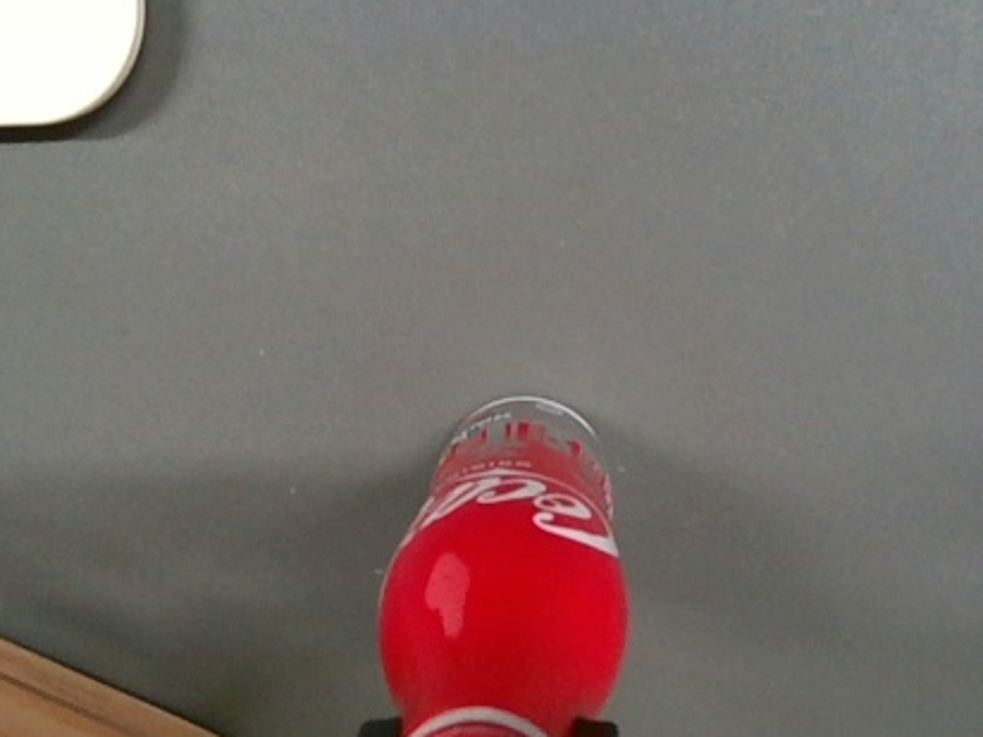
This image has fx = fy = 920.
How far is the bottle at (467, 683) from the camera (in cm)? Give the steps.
Actual size ≈ 3.9 cm
Edges: (386, 680), (608, 690)
Size in the image = √((608 − 386)² + (690 − 680)²) = 222 px
Depth = focal length × actual size / size in the image = 920 × 3.9 / 222 = 16.2 cm
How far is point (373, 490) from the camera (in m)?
0.30
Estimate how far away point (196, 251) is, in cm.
27.9
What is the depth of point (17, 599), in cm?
31.1
